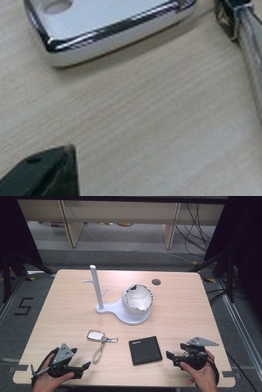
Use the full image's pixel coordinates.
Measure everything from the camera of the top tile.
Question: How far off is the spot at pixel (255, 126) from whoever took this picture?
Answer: approximately 14.9 centimeters

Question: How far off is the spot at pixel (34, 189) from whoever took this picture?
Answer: approximately 8.0 centimeters

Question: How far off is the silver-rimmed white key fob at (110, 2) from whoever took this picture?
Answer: approximately 17.7 centimeters

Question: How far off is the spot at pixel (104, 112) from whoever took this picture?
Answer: approximately 16.0 centimeters

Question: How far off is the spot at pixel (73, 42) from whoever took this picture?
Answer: approximately 16.6 centimeters

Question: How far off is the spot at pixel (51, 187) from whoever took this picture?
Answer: approximately 8.4 centimeters

